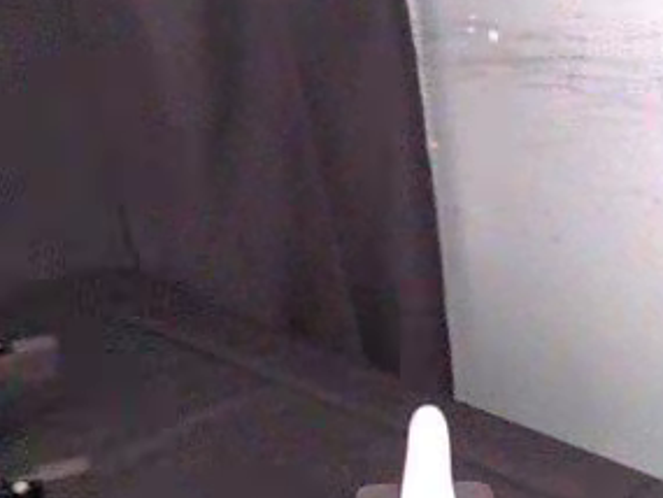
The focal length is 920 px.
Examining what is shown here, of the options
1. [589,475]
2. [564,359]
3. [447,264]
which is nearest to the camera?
[589,475]

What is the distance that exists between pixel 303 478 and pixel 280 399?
9.4 cm

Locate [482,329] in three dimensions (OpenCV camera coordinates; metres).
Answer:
(0.162, 0.085, 0.986)

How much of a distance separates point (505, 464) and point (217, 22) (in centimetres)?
53.2

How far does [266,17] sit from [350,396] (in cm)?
42.6

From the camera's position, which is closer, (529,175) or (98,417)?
(98,417)

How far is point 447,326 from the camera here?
99.1 cm

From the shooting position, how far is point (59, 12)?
2.699 ft

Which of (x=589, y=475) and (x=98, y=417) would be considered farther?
(x=98, y=417)

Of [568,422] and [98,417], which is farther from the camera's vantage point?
[568,422]

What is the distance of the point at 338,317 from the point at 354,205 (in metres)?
0.126

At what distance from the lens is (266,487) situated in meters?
0.527

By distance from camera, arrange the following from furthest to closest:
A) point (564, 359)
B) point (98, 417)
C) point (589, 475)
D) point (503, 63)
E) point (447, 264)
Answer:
point (447, 264) → point (564, 359) → point (503, 63) → point (98, 417) → point (589, 475)

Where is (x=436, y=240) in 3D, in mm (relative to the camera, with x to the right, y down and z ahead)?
(109, -9, 952)

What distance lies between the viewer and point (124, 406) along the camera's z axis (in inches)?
25.15

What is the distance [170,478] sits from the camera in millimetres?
551

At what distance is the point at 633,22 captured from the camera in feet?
2.414

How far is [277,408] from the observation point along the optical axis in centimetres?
60.9

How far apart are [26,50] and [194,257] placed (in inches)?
10.24

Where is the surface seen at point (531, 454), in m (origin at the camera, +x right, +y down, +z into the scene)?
(0.111, 0.113, 0.515)

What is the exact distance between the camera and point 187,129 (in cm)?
89.8

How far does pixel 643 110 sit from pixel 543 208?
0.150 m

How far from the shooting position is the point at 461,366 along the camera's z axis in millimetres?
1028
